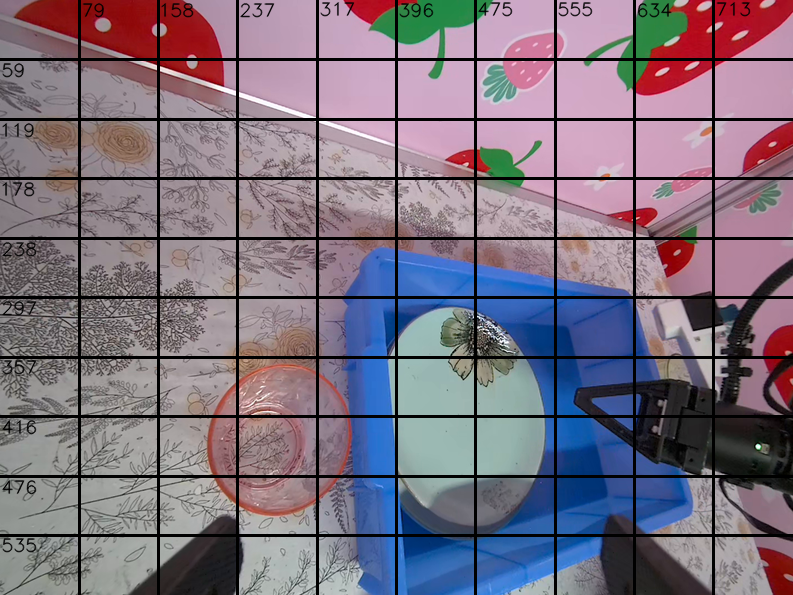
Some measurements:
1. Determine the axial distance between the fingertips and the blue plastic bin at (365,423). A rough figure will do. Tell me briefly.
Estimated 14 cm.
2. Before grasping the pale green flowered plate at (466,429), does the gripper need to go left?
no
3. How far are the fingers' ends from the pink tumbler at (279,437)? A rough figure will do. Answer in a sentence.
The pink tumbler at (279,437) is 25 cm away.
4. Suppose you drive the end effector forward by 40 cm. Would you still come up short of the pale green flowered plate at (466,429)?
no
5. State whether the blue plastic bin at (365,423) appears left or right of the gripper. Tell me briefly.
Left, I think.
